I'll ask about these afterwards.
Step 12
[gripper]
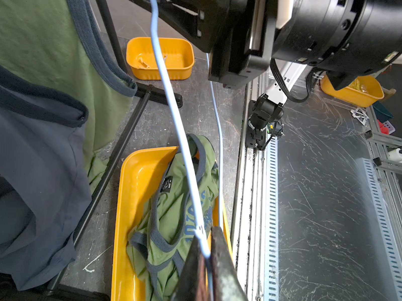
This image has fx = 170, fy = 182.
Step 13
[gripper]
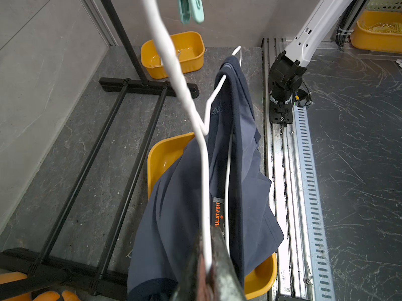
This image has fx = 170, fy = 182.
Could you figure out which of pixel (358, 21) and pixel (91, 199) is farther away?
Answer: Pixel (358, 21).
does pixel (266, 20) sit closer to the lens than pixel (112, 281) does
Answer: No.
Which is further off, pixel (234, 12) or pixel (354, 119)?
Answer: Pixel (234, 12).
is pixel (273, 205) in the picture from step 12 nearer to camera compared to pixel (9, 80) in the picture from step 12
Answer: No.
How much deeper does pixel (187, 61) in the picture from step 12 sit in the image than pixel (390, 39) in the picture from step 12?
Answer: About 23.1 inches.
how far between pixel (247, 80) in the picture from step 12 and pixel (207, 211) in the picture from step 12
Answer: About 13.7 inches.
